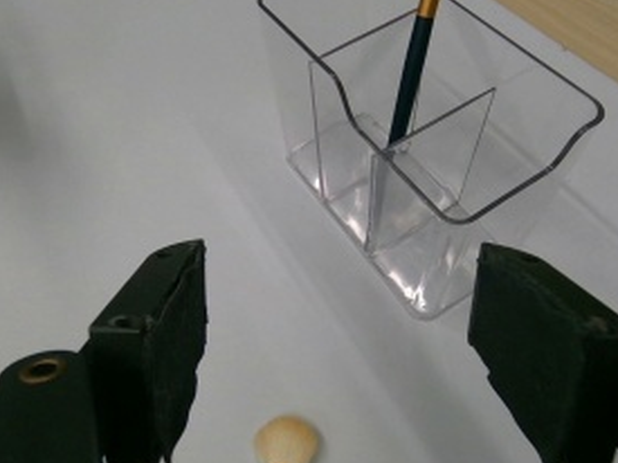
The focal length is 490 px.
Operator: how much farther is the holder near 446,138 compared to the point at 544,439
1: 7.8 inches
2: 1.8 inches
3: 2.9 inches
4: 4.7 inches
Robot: 4
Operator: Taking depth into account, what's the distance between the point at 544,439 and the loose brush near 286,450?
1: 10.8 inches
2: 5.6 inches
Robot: 2
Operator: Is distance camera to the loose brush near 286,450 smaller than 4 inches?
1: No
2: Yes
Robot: 1
